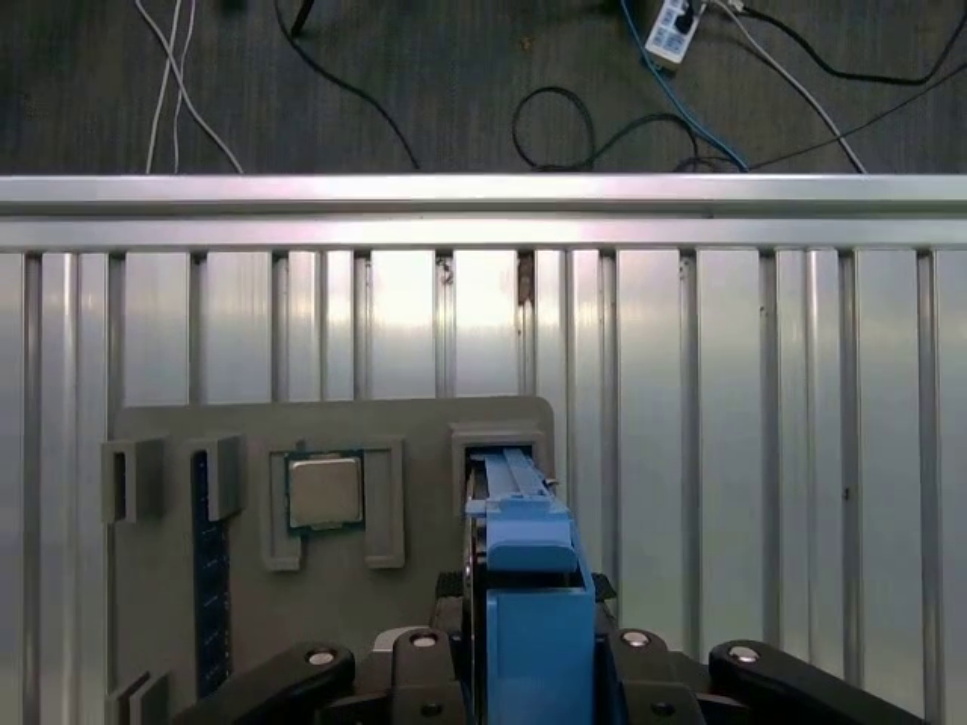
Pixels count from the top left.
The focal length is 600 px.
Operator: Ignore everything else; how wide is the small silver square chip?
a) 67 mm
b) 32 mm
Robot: b) 32 mm
